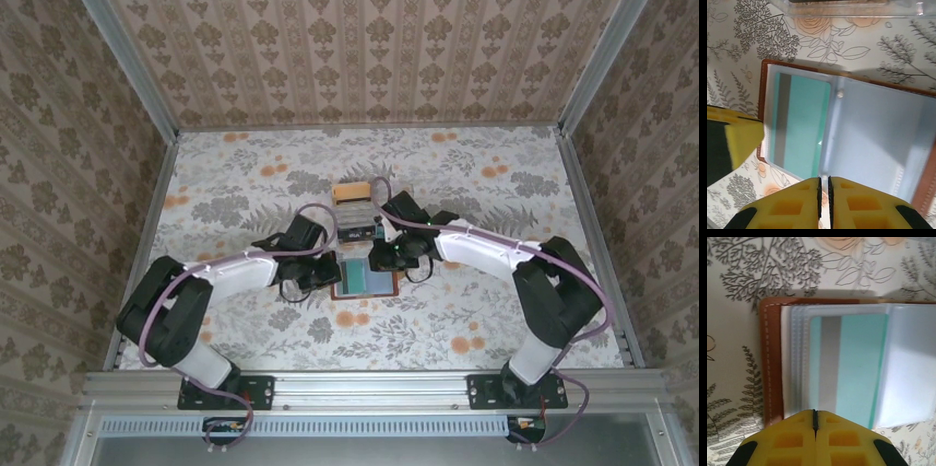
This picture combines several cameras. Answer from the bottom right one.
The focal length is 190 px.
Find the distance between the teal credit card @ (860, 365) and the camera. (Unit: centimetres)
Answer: 11.3 cm.
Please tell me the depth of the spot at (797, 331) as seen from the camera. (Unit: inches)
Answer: 3.4 in.
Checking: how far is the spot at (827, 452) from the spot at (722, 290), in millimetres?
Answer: 71 mm.
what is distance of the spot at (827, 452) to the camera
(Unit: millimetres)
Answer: 57 mm.
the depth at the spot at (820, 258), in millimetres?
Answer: 93 mm.
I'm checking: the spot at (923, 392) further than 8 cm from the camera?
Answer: Yep.
